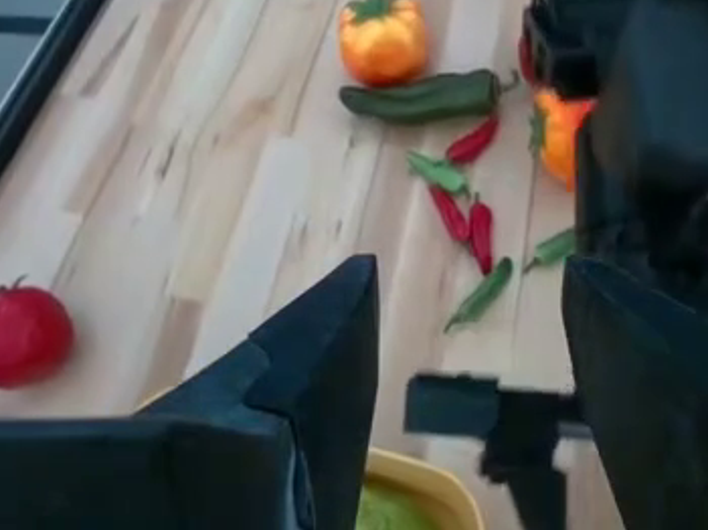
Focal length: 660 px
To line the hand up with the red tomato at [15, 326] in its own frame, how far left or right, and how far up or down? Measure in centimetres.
Left by 26.9 cm; down by 18.2 cm
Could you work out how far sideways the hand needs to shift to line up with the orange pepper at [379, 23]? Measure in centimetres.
Left by 3.7 cm
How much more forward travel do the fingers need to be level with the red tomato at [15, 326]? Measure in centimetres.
26.6 cm
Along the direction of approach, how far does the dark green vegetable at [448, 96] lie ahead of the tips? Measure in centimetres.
40.8 cm
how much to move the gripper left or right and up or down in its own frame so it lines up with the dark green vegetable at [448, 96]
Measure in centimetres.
Right by 1.7 cm; down by 6.2 cm
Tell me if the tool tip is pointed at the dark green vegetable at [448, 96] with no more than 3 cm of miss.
No
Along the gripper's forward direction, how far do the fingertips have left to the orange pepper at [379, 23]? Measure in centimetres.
42.9 cm
